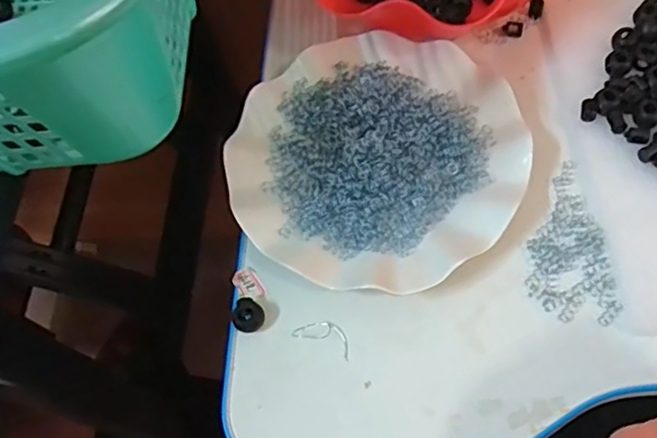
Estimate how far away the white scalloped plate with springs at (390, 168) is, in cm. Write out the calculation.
Edges: (224, 162), (532, 162)
Real size: about 19.3 cm
Apparent size = 532 - 224 = 308 px
Focal length: about 590 px
Depth = focal length * real size / apparent size = 590 * 19.3 / 308 = 37.0 cm
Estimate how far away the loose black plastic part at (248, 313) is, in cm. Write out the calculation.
Edges: (247, 297), (247, 333)
Real size: about 2.1 cm
Apparent size = 333 - 297 = 36 px
Depth = focal length * real size / apparent size = 590 * 2.1 / 36 = 34.4 cm
